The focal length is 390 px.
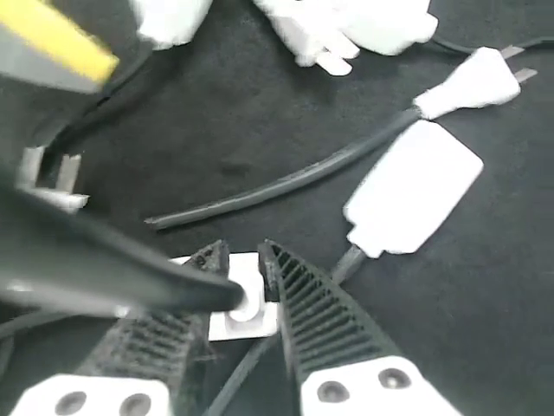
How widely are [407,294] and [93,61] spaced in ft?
0.47

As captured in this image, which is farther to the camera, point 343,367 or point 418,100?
point 418,100

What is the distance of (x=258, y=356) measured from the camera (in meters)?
0.16

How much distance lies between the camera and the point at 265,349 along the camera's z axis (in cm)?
15.6

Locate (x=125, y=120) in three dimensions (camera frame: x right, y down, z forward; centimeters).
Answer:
(-6.0, -3.4, 16.3)

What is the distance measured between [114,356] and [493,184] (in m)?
0.17

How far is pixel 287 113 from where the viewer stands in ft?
0.56

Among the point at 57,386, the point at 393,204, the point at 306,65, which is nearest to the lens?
the point at 57,386

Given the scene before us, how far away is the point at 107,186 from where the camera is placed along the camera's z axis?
6.22 inches

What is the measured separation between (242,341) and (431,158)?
0.10m

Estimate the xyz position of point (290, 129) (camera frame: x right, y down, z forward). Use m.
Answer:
(0.008, -0.032, 0.171)

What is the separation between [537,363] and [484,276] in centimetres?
4.3

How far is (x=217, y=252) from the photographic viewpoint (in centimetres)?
12.5

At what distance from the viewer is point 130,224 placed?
15.7 cm

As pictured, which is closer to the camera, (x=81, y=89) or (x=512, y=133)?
(x=81, y=89)

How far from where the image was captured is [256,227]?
163 millimetres

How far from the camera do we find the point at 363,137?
17.4 cm

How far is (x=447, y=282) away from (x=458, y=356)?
0.03m

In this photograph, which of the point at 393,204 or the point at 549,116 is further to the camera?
the point at 549,116

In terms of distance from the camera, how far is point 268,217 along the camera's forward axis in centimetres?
16.4

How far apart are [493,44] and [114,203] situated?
0.19 m

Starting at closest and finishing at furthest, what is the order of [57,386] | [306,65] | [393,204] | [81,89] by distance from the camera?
1. [57,386]
2. [81,89]
3. [393,204]
4. [306,65]

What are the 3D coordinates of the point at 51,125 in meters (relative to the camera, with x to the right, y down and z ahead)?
(-0.089, -0.031, 0.159)
